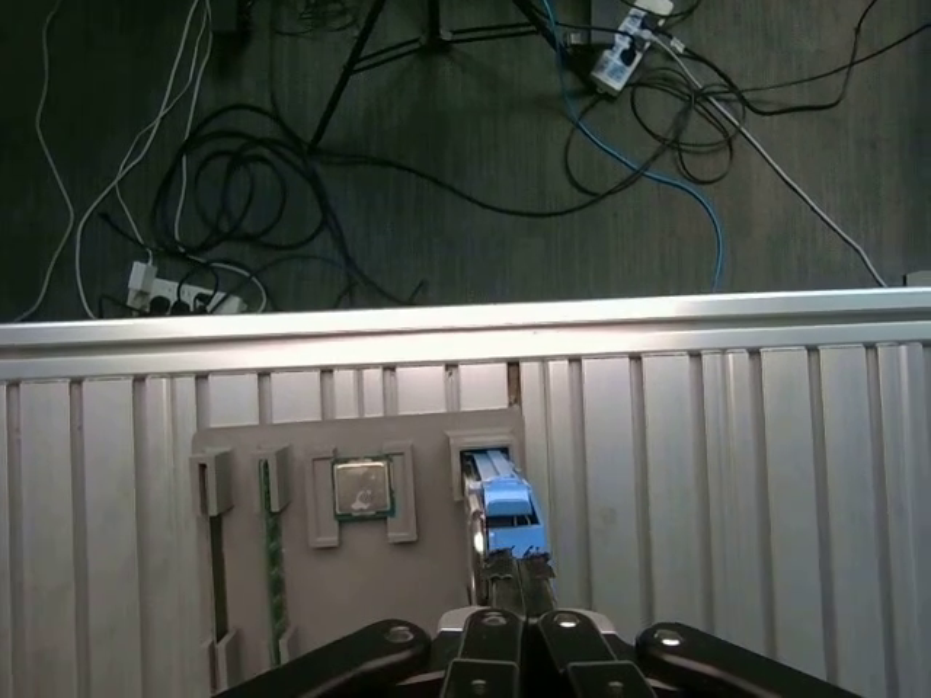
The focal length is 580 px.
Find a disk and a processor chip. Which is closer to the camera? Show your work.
Disk: pixel (502, 506), depth ~ 20.4 cm
Processor chip: pixel (361, 487), depth ~ 34.2 cm
Comparison: 20.4 < 34.2
Answer: disk
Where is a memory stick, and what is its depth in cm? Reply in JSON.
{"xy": [272, 553], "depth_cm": 33.3}
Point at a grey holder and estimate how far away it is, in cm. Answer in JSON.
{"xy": [424, 583], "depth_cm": 35.3}
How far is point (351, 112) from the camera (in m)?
1.210
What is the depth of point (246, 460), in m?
0.349
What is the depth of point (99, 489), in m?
0.357
